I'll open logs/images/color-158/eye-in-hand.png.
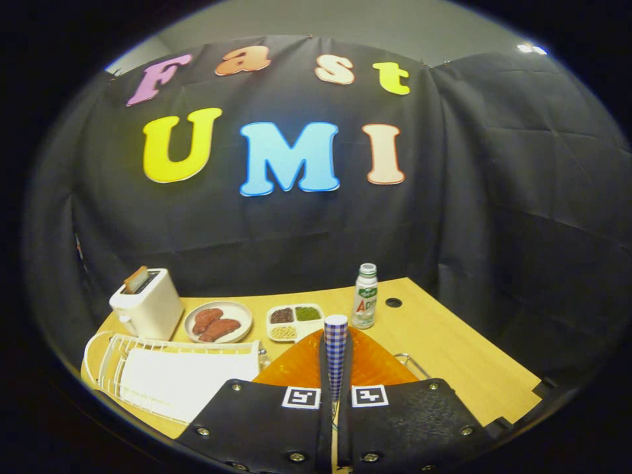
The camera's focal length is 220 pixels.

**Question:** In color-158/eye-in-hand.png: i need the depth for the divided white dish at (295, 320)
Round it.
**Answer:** 51 cm.

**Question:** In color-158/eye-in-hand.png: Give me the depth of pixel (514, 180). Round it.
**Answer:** 52 cm.

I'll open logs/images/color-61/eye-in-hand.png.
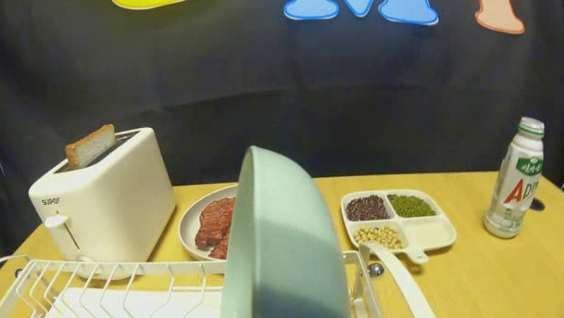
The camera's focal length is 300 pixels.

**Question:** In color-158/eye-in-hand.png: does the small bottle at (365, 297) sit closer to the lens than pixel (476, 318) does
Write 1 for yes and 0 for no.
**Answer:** 1

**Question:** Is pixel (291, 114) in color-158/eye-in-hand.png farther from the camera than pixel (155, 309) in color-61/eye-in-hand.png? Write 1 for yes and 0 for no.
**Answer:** 1

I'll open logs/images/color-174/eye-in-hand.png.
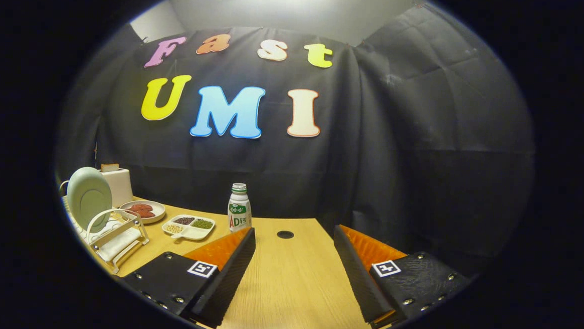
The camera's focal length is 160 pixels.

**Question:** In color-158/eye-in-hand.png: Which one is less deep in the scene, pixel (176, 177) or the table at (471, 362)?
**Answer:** The table at (471, 362).

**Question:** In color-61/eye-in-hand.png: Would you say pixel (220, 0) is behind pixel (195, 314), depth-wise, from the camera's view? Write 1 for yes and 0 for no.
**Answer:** 1

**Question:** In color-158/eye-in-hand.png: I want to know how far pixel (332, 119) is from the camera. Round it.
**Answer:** 72 cm.

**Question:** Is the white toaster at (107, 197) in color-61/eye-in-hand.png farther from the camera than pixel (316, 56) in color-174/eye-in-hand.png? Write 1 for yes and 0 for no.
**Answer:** 0

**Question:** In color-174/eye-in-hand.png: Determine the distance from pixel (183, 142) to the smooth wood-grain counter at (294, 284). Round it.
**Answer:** 80 cm.

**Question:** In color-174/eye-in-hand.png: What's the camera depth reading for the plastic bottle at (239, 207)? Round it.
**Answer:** 39 cm.

